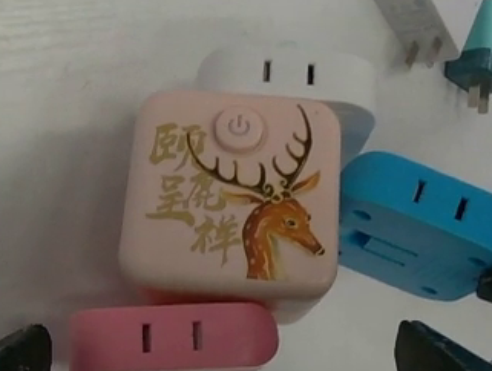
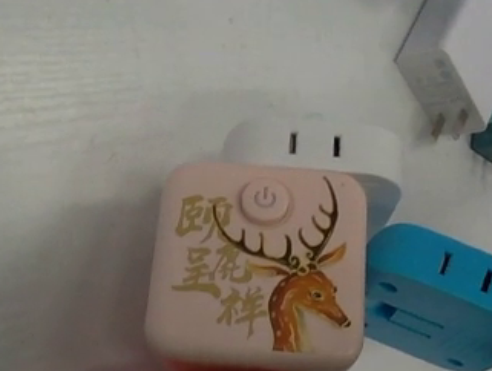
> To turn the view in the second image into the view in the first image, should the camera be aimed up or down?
down
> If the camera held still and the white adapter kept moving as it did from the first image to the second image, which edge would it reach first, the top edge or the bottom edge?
the bottom edge
